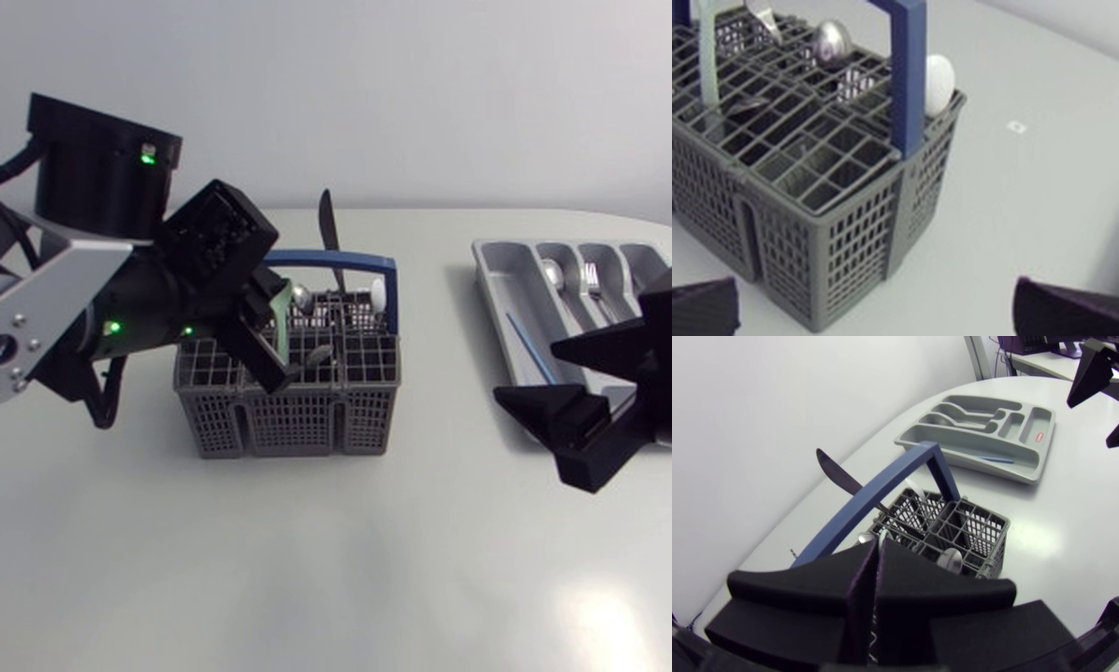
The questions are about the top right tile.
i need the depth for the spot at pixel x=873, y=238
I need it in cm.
30.9

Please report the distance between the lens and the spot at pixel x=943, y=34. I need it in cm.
65.8

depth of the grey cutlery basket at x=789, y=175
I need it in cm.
25.9

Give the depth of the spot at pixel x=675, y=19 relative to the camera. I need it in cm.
35.6

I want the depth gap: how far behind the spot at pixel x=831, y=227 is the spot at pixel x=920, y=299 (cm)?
9.6

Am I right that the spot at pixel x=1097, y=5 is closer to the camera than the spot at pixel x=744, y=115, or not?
no

